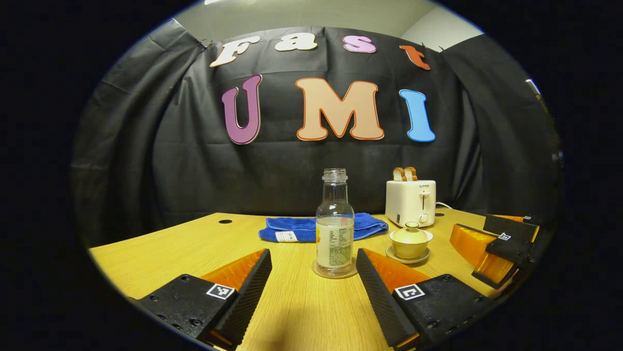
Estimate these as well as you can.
1. Which is further into the scene, the surface at (233,190) or the surface at (406,259)?
a) the surface at (406,259)
b) the surface at (233,190)
b
2. which is deeper the surface at (387,147) or the surface at (365,258)
a) the surface at (387,147)
b) the surface at (365,258)
a
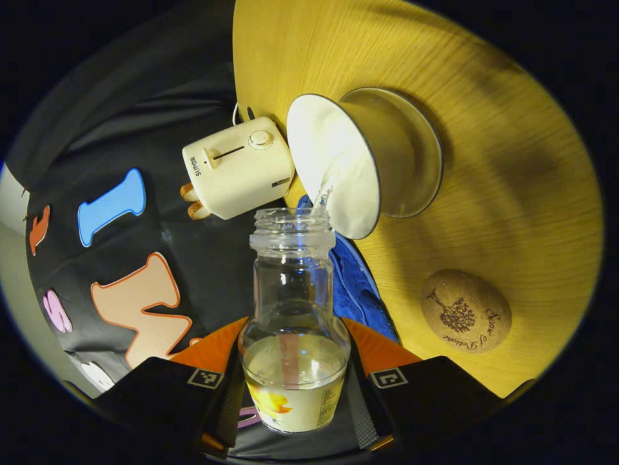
3. Which is further into the scene, the surface at (409,249) or the surface at (138,196)?
a) the surface at (138,196)
b) the surface at (409,249)
a
4. which is deeper the surface at (200,157) or the surface at (146,153)
a) the surface at (146,153)
b) the surface at (200,157)
a
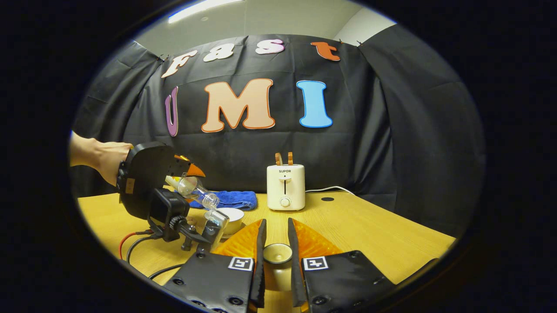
5. Which is further into the scene, the surface at (270,201) or the surface at (223,79)?
a) the surface at (223,79)
b) the surface at (270,201)
a
6. which is deeper the surface at (373,248) or the surface at (300,166)
a) the surface at (300,166)
b) the surface at (373,248)
a
